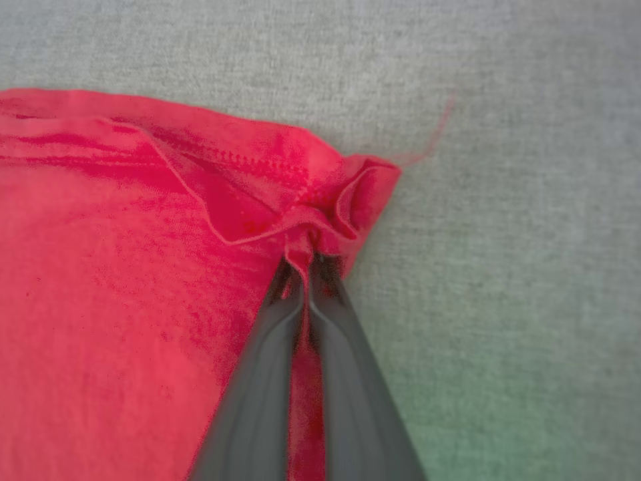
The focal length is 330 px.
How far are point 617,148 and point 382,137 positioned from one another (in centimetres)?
6.8

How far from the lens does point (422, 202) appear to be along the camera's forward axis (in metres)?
0.103

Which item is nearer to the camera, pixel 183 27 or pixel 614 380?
pixel 614 380

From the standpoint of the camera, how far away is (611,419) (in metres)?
0.090

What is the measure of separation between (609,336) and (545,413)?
0.028 metres

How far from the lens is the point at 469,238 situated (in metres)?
0.100

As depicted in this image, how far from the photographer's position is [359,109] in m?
0.111

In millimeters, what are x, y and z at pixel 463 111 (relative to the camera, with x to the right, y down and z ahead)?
(45, -41, 105)

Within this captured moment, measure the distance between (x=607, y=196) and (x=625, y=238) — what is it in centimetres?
1.3

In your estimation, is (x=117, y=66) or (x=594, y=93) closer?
(x=594, y=93)

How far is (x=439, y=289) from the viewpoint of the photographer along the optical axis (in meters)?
0.100

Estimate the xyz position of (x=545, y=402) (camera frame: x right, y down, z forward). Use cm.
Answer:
(6.3, 4.5, 9.2)

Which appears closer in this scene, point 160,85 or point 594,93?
point 594,93

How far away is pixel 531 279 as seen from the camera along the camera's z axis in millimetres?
96

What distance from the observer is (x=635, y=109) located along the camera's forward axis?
96 millimetres

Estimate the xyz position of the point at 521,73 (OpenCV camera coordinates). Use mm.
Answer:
(63, -52, 102)

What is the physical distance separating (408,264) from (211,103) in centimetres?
9.1

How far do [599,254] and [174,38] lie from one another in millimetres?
164

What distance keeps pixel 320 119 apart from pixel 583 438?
0.123 m

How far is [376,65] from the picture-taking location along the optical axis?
0.364ft

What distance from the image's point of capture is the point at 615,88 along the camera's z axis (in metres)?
0.097
